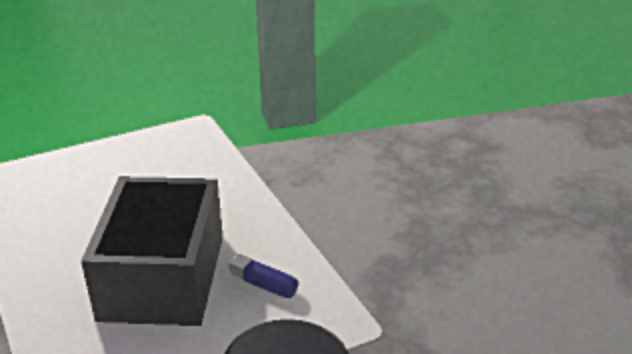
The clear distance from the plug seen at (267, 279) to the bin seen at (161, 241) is 0.5 inches.
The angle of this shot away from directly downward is 57°.
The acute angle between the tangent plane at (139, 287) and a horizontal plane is 90°.
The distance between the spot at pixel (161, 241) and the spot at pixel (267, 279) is 4.4 inches.
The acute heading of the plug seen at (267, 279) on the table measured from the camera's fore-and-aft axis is 58°.
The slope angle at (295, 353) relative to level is 0°.
